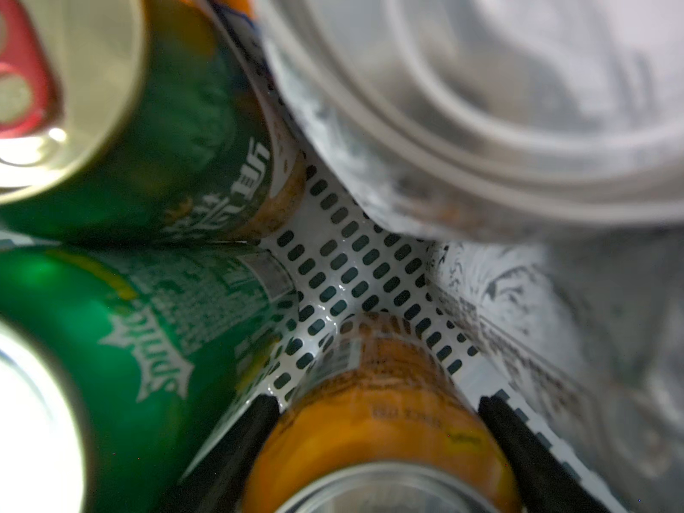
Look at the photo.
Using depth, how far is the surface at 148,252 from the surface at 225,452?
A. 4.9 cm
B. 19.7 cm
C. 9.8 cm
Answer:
A
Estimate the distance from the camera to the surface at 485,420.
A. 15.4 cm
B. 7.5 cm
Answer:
B
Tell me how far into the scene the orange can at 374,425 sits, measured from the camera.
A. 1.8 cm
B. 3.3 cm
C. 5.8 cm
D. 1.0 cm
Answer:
C
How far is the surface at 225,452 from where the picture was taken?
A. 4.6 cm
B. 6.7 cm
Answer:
B
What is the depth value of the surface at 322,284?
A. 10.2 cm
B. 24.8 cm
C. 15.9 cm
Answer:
C
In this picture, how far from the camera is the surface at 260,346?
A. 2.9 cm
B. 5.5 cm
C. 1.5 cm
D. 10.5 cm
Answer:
D
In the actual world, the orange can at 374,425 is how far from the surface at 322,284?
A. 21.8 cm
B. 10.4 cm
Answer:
B
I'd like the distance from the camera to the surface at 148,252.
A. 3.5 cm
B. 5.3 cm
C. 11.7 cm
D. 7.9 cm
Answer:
D
